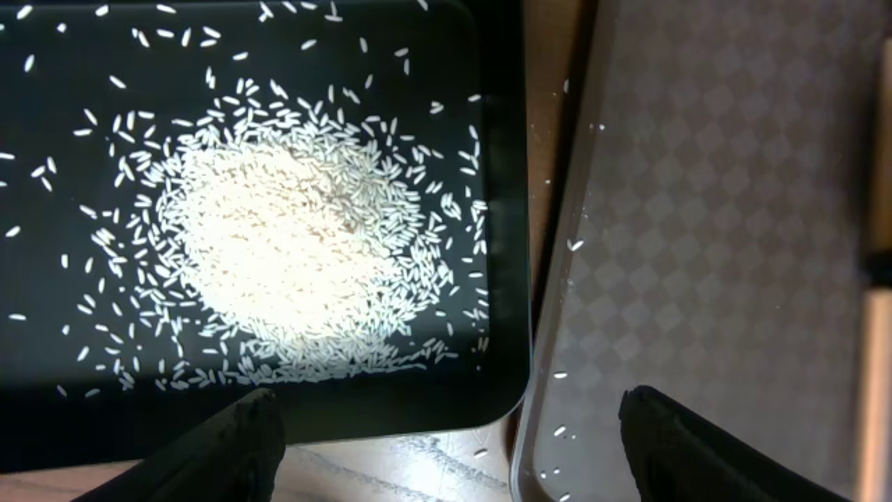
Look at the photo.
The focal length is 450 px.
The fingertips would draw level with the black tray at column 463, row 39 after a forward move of 144 mm.
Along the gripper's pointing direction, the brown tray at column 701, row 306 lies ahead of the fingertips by 120 mm.
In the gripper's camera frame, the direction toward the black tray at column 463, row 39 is up.
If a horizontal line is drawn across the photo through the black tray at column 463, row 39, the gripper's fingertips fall below it.
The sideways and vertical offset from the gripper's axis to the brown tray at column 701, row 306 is 127 mm right and 51 mm down.
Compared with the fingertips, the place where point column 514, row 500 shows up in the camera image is lower.
